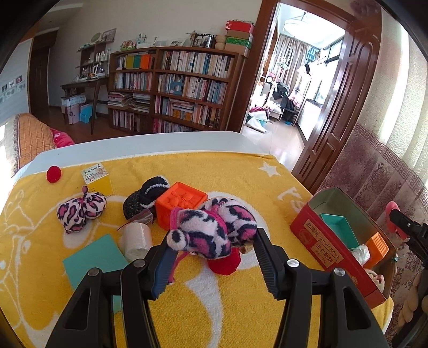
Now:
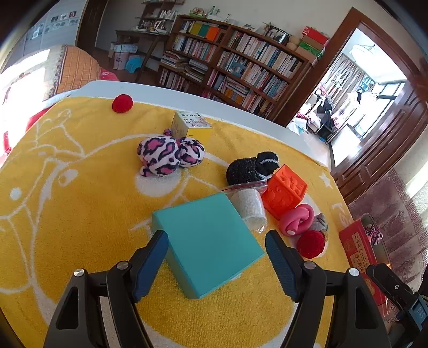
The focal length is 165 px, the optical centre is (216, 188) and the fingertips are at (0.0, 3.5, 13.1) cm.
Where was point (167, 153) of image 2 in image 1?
[72, 216]
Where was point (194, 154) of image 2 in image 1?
[92, 209]
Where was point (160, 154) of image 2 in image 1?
[67, 217]
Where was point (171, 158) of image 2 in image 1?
[75, 219]
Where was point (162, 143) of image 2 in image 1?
[67, 209]
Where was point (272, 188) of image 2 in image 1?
[163, 212]
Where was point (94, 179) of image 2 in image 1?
[40, 244]
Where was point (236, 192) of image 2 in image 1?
[126, 228]
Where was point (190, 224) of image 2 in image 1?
[81, 265]
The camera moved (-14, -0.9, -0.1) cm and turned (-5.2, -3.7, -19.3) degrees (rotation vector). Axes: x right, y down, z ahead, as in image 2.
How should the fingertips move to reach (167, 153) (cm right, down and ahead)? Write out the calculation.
Same point in image 1: (72, 216)
Lens distortion: too large to triangulate
Depth ≈ 17.4 cm
Right of the camera ≈ -5.4 cm
Down from the camera ≈ -3.9 cm
From the fingertips = (right, down, depth) - fingertips = (-5.4, -3.9, 17.4) - (0.0, 3.5, 13.1) = (-5.4, -7.4, 4.3) cm
Would the fingertips close on that exact spot? no
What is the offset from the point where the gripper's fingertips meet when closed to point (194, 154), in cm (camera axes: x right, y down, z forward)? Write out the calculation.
Same point in image 1: (92, 209)
Lens distortion: too large to triangulate
Depth ≈ 19.8 cm
Right of the camera = (x - centre x) × depth / focal length = (194 - 216) × 19.8 / 165 = -2.6 cm
Down from the camera = (y - centre y) × depth / focal length = (154 - 188) × 19.8 / 165 = -4.1 cm
From the fingertips = (right, down, depth) - fingertips = (-2.6, -4.1, 19.8) - (0.0, 3.5, 13.1) = (-2.6, -7.6, 6.7) cm
Would the fingertips close on that exact spot? no
